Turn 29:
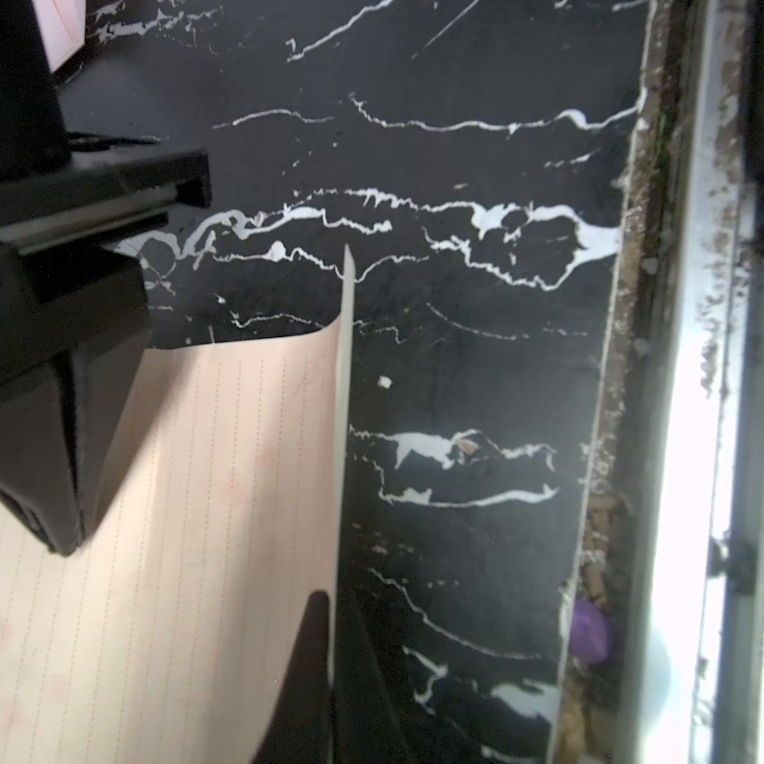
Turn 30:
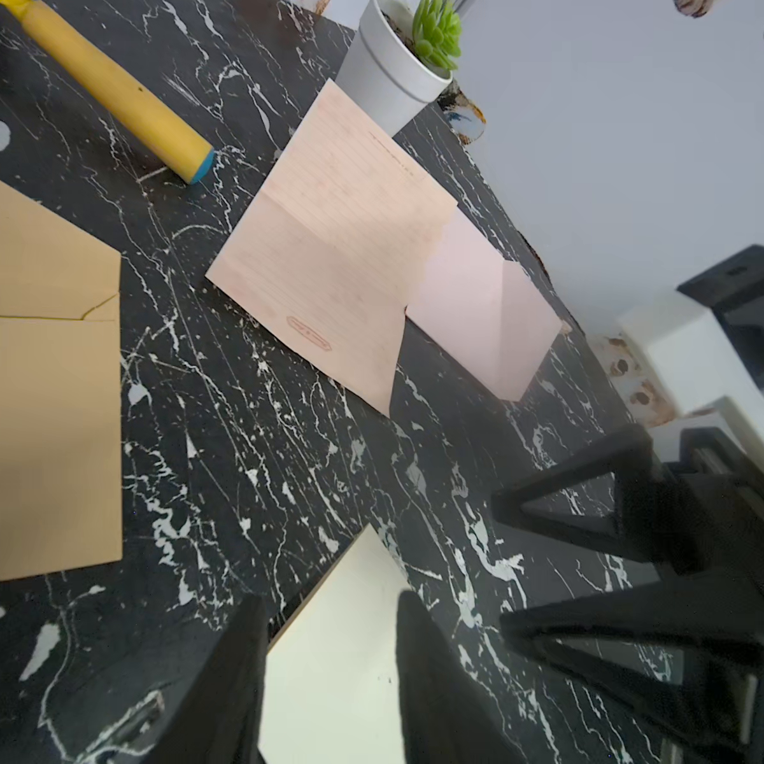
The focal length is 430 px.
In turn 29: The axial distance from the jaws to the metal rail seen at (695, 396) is 2 cm.
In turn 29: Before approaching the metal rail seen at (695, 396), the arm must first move 8 cm to the right and 4 cm up.
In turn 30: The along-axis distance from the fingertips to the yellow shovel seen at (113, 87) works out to 20 cm.
